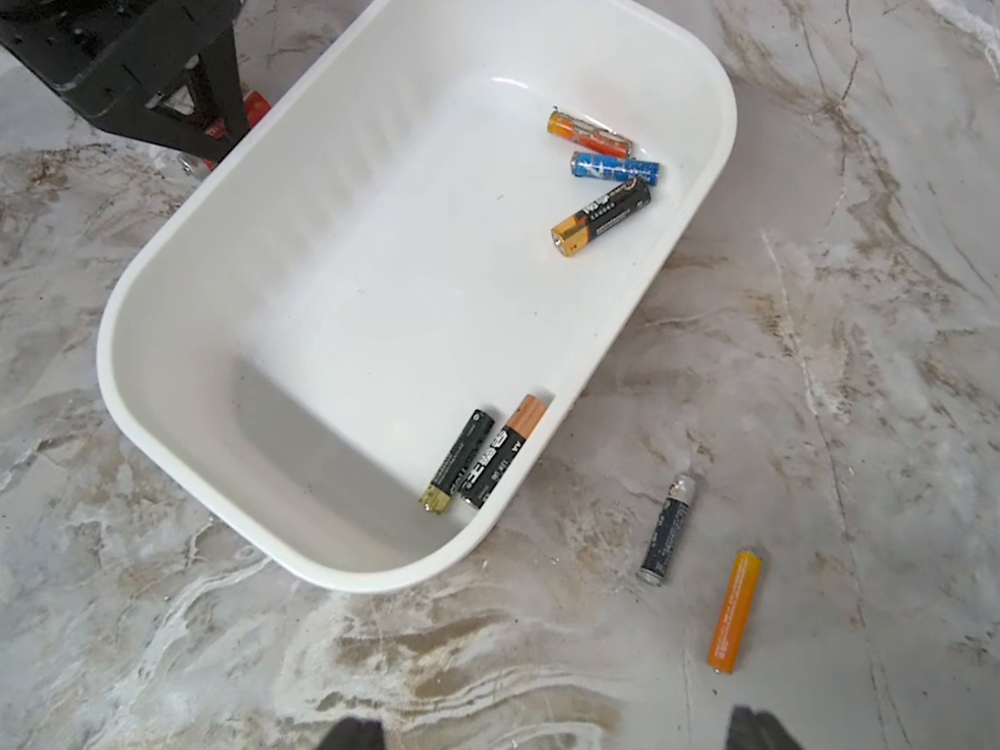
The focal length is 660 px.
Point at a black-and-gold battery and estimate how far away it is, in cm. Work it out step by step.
Position in the image: (628, 197)
Opposite edges: (556, 246), (647, 183)
Size in pixels = √((647 − 556)² + (246 − 183)²) = 111 px
True size ≈ 5.2 cm
Distance from the camera = focal length × true size ÷ size in pixels = 660 × 5.2 ÷ 111 = 30.9 cm
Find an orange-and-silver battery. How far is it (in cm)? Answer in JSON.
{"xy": [740, 599], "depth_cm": 25.3}
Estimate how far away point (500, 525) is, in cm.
27.3
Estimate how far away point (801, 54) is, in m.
0.351
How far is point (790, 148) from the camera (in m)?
0.331
